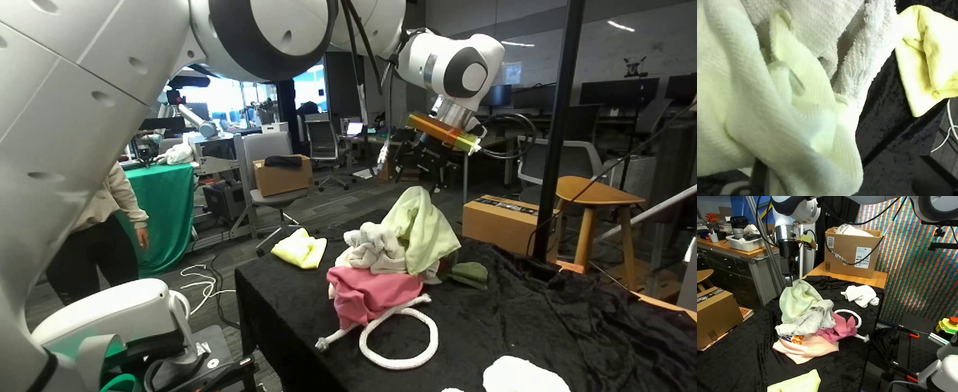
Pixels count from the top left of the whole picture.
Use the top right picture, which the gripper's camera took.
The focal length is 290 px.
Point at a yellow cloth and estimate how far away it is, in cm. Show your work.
Position in the image: (947, 57)
Endpoints: (934, 105), (937, 12)
Apparent size = sqrt((937 - 934)^2 + (105 - 12)^2) = 93 px
True size ≈ 15.0 cm
Distance from the camera = focal length * true size / apparent size = 290 * 15.0 / 93 = 46.8 cm
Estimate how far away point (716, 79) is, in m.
0.153
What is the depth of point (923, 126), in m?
0.504
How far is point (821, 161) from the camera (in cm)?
14.4
